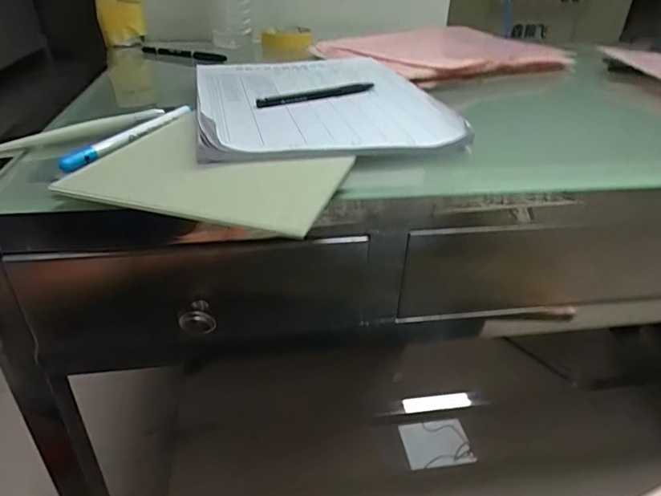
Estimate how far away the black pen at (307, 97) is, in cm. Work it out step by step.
Opposite edges: (256, 104), (374, 86)
Physical span across the view ~ 11.9 cm
Apparent span = sqrt((374 - 256)**2 + (104 - 86)**2) = 119 px
Focal length ~ 480 px
Depth = focal length * physical span / apparent span = 480 * 11.9 / 119 = 48.0 cm
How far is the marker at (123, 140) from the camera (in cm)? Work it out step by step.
Opposite edges: (59, 168), (190, 110)
Physical span across the view ~ 11.5 cm
Apparent span = sqrt((190 - 59)**2 + (168 - 110)**2) = 143 px
Depth = focal length * physical span / apparent span = 480 * 11.5 / 143 = 38.6 cm
